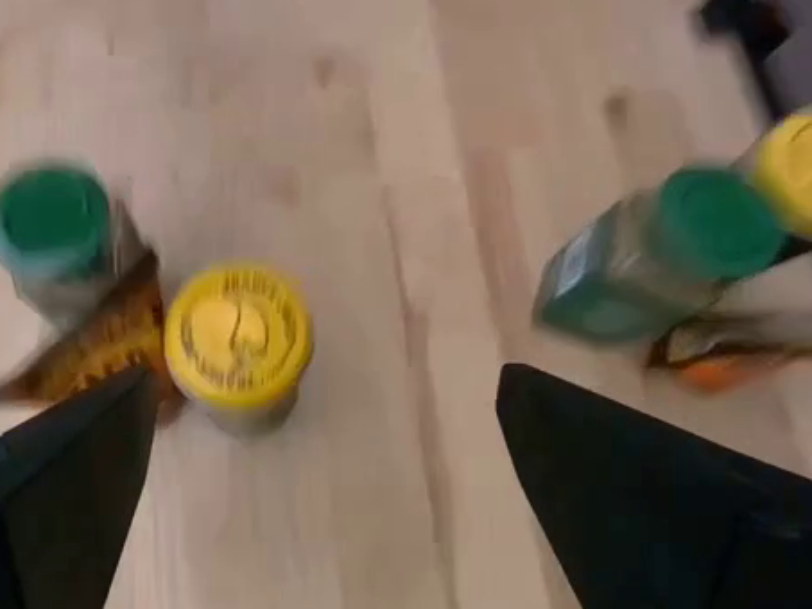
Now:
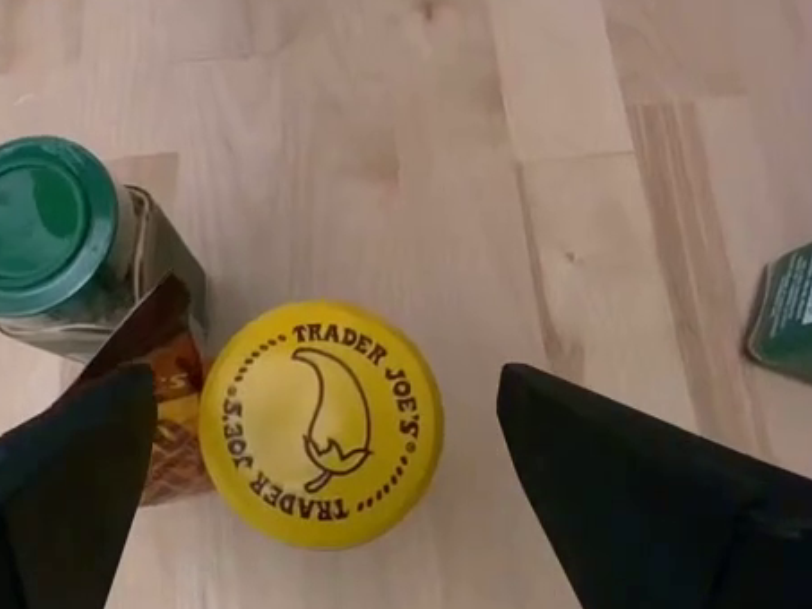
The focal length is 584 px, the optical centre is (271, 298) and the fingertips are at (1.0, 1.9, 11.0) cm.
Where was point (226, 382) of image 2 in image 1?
[181, 312]
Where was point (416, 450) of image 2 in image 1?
[294, 349]
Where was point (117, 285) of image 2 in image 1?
[103, 265]
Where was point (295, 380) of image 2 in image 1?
[223, 310]
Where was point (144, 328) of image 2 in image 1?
[124, 288]
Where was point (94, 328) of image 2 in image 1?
[85, 290]
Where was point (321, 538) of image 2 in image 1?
[239, 399]
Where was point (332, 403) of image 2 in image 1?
[245, 323]
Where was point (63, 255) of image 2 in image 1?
[72, 238]
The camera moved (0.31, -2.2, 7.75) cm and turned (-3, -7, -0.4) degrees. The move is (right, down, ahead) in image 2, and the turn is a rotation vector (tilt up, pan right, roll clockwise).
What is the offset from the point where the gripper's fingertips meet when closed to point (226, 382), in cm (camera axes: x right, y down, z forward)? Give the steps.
Same point in image 1: (181, 312)
Lens distortion: small
Corrected for the turn = (181, 312) rotated by (3, 7, 0.4) degrees = (253, 281)
Shift in y = 281 - 382 = -101 px
Pixels from centre = 281 - 298 = -17 px
Depth = (focal length × move down - pixels from centre × move ahead) / shift = (584 × (-2.2) - (-17) × 7.75) / (-101) = (-1284.8 - (-131.75)) / (-101) = -1153.05 / (-101) = 11.4 cm
Right of the camera = (x - centre x) × depth / focal length = (226 - 271) × 11.4 / 584 = -0.9 cm
Down from the camera = (y - centre y) × depth / focal length = (382 - 298) × 11.4 / 584 = 1.6 cm
From the fingertips = (right, down, depth) - fingertips = (-0.9, 1.6, 11.4) - (1.0, 1.9, 11.0) = (-1.9, -0.3, 0.4) cm
Would the fingertips close on that exact spot? maybe
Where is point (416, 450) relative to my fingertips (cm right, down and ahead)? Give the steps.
Same point in image 1: (294, 349)
Lens distortion: small
Corrected for the turn = (294, 349) rotated by (3, 7, 0.4) degrees = (366, 319)
Shift in y = 319 - 450 = -131 px
Pixels from centre = 319 - 298 = 21 px
Depth = (focal length × move down - pixels from centre × move ahead) / shift = (584 × (-2.2) - 21 × 7.75) / (-131) = (-1284.8 - 162.75) / (-131) = -1447.55 / (-131) = 11.0 cm
Right of the camera = (x - centre x) × depth / focal length = (416 - 271) × 11.0 / 584 = 2.7 cm
Down from the camera = (y - centre y) × depth / focal length = (450 - 298) × 11.0 / 584 = 2.9 cm
From the fingertips = (right, down, depth) - fingertips = (2.7, 2.9, 11.0) - (1.0, 1.9, 11.0) = (1.7, 1.0, 0.0) cm
Would the fingertips close on that exact spot? yes
